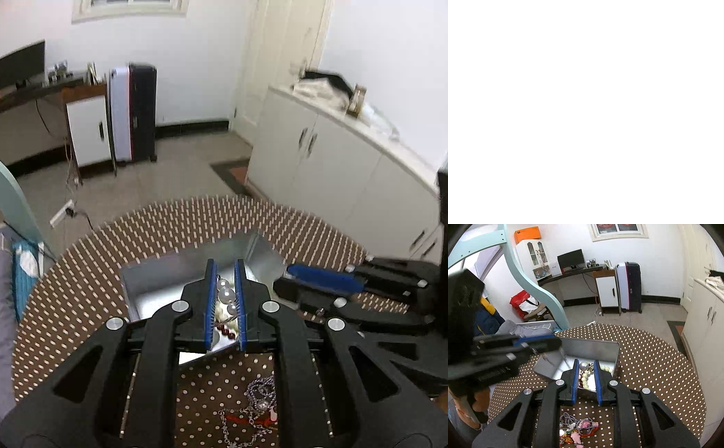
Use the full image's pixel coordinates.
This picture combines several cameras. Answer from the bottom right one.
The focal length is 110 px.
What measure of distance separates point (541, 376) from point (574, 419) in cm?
9.9

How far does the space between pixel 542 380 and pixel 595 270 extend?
149.4cm

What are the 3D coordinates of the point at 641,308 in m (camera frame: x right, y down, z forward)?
(0.952, -0.490, 1.599)

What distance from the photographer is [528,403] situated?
49mm

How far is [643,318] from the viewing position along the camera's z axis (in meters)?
1.391

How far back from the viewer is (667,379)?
152mm

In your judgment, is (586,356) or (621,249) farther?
(621,249)

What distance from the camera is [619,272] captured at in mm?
1182

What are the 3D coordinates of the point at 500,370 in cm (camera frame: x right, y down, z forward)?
(-7.0, 2.7, 6.4)

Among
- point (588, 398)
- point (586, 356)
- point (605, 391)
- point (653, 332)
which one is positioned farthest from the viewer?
point (653, 332)

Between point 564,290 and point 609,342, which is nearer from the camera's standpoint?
point 609,342

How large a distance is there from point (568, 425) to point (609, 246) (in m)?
2.100

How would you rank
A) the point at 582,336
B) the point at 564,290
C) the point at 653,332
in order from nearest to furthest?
the point at 582,336
the point at 653,332
the point at 564,290

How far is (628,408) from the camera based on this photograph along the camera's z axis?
1.99 inches

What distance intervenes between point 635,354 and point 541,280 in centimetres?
206.1

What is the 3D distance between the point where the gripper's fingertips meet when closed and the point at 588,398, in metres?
0.084

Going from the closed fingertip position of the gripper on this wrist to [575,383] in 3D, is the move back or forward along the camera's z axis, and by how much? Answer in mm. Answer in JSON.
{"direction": "back", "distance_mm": 50}

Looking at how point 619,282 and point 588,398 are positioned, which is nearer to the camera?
point 588,398

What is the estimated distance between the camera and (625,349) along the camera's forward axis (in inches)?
9.37

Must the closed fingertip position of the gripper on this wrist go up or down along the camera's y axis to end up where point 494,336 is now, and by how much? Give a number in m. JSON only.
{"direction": "up", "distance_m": 0.037}

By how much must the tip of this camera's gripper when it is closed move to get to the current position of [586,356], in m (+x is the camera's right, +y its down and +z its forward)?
(0.000, 0.008, 0.115)

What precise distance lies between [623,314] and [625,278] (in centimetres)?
56.9

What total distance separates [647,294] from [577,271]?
136.6 centimetres

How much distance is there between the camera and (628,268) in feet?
3.619

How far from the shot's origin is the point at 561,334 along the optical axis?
35.0 centimetres

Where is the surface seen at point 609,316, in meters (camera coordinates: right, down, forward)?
(0.362, -0.328, 1.622)

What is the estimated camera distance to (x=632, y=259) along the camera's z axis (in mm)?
1349
